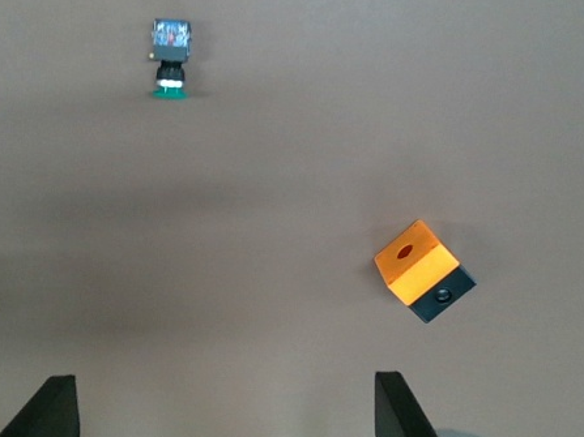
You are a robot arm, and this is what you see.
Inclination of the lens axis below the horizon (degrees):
69
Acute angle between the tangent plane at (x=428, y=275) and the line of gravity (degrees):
85
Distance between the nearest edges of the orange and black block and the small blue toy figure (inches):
11.0
